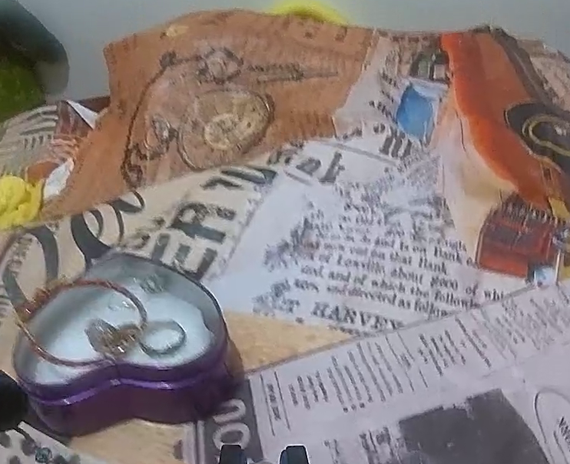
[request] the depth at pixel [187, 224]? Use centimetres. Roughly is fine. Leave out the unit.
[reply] 31
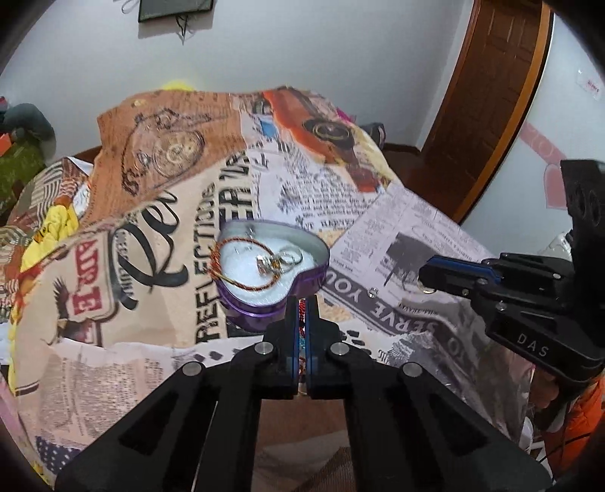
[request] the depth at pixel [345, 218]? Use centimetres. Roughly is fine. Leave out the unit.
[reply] 29
